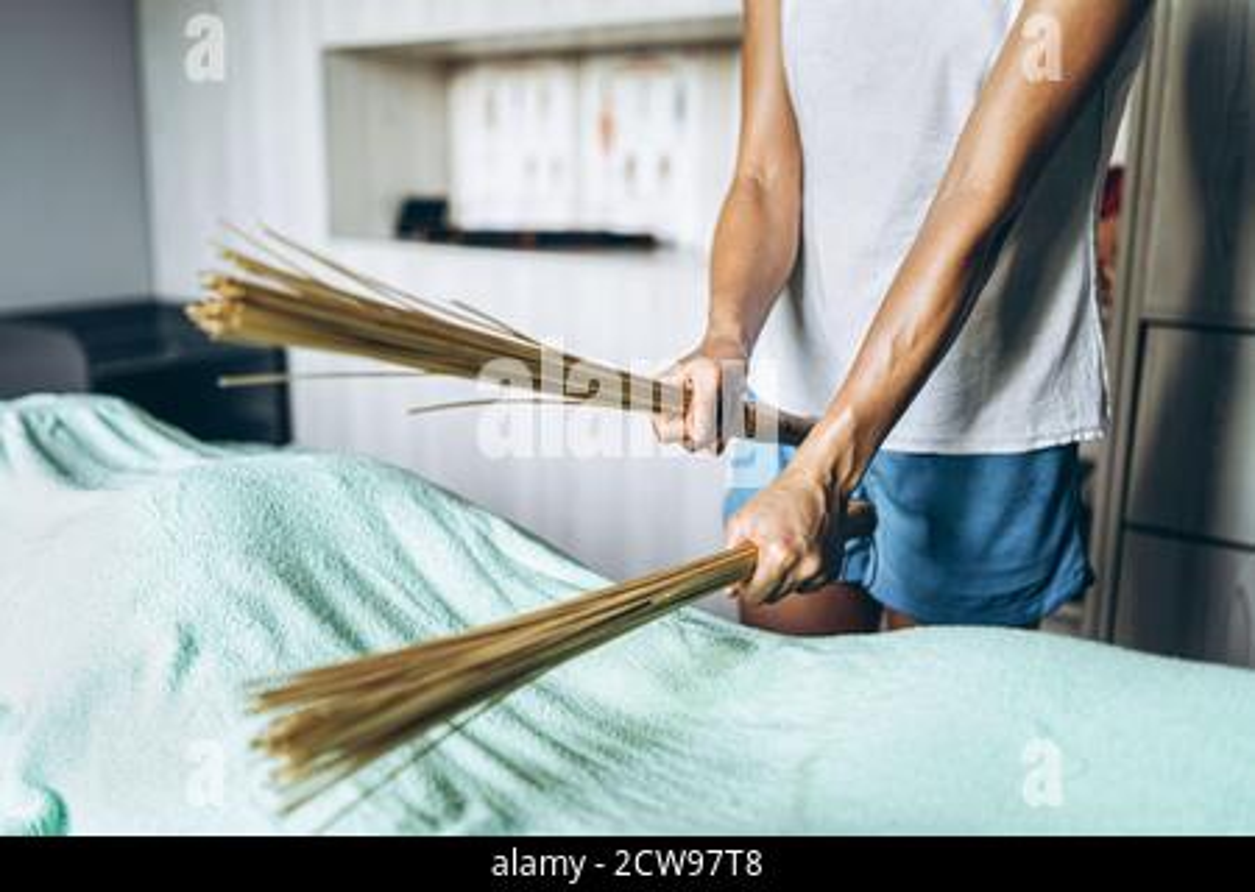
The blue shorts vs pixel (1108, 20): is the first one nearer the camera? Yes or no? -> No.
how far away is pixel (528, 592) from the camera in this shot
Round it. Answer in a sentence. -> I'd say 6 ft.
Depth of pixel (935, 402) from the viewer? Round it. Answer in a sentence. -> I'd estimate 6 ft.
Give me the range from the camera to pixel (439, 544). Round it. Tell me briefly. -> Somewhere near 6 ft.
